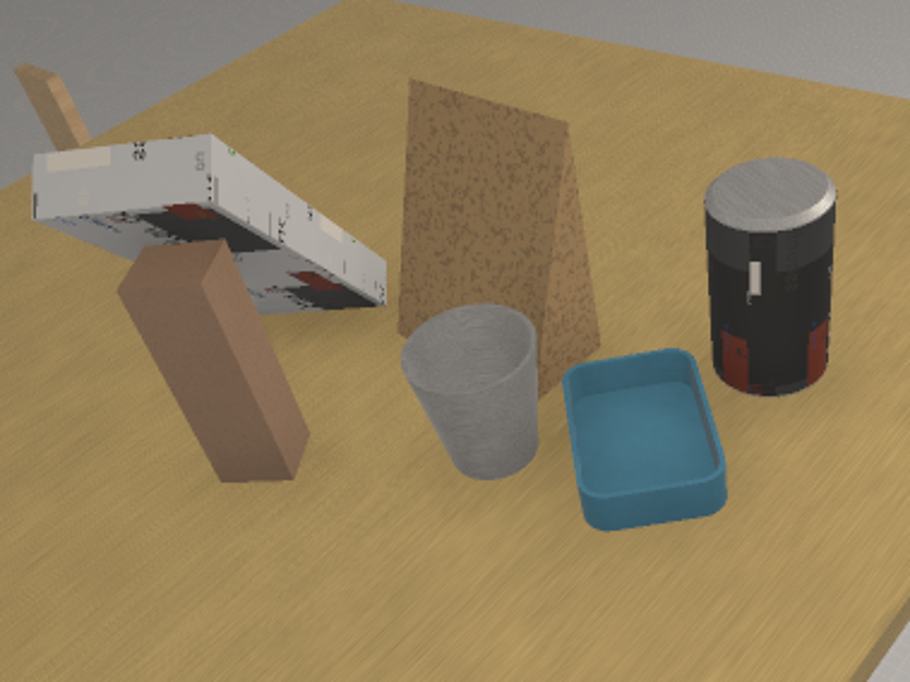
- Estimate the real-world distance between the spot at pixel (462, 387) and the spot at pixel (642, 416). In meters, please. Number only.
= 0.106
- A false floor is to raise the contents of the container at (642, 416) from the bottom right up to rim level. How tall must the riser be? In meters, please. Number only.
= 0.024
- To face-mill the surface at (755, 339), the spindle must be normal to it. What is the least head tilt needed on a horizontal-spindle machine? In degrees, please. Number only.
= 0
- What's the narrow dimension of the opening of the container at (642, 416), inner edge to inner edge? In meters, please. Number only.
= 0.072
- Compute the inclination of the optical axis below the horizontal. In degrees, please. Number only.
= 38
